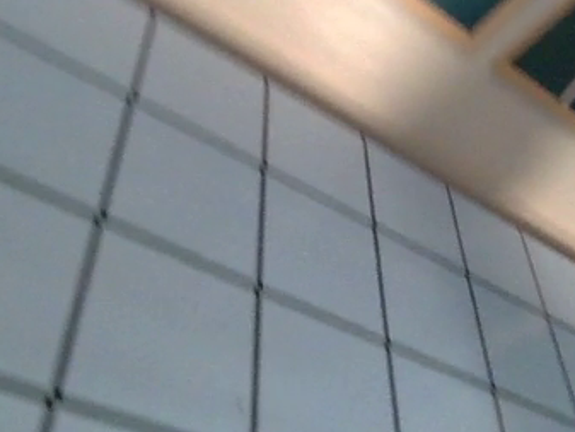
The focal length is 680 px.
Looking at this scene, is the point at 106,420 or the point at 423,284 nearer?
the point at 106,420

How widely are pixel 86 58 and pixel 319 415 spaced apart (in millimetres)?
251

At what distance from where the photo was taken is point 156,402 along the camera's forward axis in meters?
0.310

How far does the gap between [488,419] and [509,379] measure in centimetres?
5.3

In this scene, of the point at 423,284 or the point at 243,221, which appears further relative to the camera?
the point at 423,284

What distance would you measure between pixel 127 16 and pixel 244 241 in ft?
0.602

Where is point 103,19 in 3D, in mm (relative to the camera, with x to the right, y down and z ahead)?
(-122, -130, 441)

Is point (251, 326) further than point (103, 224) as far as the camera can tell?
Yes

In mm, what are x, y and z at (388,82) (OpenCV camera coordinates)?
(84, -112, 563)

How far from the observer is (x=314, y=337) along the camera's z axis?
1.304 feet

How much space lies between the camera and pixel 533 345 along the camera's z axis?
54.8 centimetres

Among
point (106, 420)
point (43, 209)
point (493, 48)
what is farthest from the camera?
point (493, 48)

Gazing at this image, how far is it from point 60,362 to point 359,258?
0.231 metres

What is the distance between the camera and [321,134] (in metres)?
0.529

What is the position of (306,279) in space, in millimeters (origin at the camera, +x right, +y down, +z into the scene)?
(12, 39, 422)

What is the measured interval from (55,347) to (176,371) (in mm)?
60

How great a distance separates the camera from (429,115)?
0.588 m

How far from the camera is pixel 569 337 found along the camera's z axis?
1.946 ft

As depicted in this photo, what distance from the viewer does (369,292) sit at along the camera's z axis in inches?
17.85

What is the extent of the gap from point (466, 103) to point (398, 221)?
0.439 ft

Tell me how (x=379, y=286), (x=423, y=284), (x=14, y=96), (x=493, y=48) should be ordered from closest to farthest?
(x=14, y=96) < (x=379, y=286) < (x=423, y=284) < (x=493, y=48)

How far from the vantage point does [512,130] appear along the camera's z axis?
1.984ft

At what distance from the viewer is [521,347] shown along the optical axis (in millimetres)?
534
